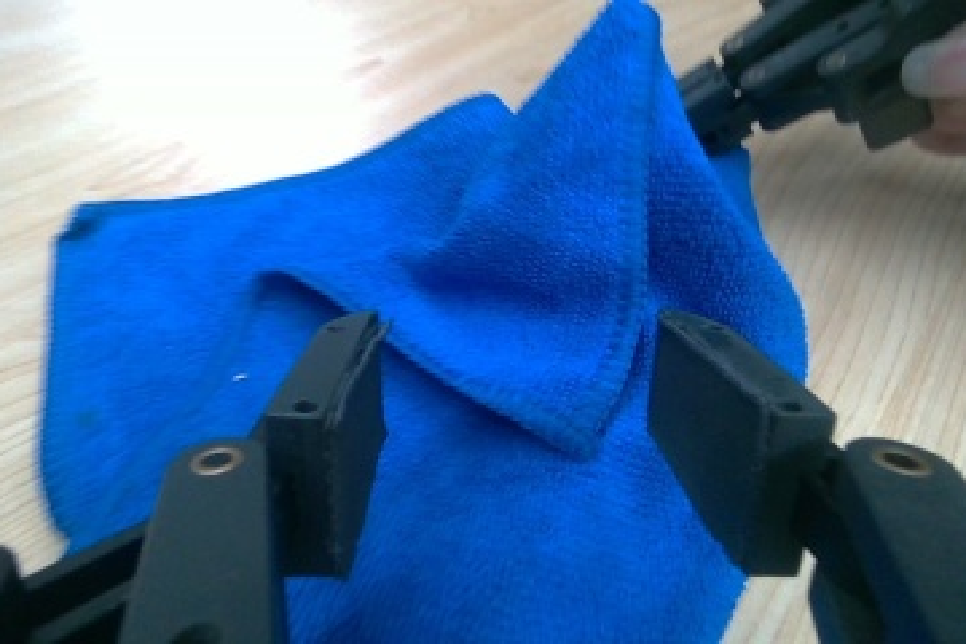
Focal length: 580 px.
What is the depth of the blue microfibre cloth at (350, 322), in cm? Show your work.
True size: about 19.0 cm
Endpoints: (55, 322), (800, 322)
Apparent size = 800 - 55 = 745 px
Depth = focal length * true size / apparent size = 580 * 19.0 / 745 = 14.8 cm
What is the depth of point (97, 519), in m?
0.11
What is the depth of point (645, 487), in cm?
11.4
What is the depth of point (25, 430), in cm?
13.9
